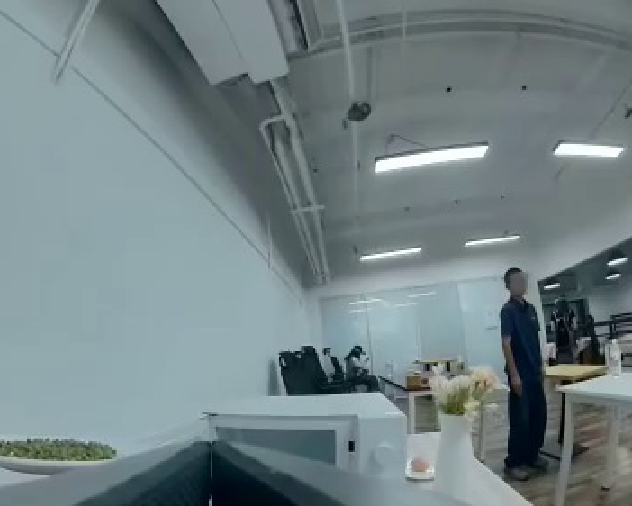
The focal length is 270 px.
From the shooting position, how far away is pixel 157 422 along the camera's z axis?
0.740 metres

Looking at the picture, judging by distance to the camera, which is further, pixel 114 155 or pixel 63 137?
pixel 114 155

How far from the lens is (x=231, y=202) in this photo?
2.107 m

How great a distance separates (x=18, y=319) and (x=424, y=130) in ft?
13.599

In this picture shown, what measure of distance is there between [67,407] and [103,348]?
0.214m

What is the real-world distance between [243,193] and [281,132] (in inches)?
25.24

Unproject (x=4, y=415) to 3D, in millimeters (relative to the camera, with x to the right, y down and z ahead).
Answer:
(-608, 312, 238)

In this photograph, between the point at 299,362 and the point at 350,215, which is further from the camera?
the point at 350,215

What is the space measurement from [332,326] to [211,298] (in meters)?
4.394

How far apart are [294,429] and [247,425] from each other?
4.19 inches

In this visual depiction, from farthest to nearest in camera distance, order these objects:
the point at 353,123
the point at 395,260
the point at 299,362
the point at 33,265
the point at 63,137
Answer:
the point at 395,260 → the point at 299,362 → the point at 353,123 → the point at 63,137 → the point at 33,265

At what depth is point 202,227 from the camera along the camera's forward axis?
149.4 cm

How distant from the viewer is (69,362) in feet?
1.491

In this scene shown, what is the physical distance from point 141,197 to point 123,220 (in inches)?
7.02

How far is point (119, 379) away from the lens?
2.033 ft

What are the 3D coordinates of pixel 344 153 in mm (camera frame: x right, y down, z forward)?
(412, -1292, 3753)

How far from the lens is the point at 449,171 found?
445.1cm

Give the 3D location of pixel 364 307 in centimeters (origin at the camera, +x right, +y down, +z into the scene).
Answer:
(99.8, 105.1, 563.1)

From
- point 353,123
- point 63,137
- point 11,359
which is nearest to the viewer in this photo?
point 11,359

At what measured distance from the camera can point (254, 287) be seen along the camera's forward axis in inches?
91.65

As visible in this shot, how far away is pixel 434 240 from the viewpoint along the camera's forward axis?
5.928 metres

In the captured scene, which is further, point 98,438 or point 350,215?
point 350,215

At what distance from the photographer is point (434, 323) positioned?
17.486 ft
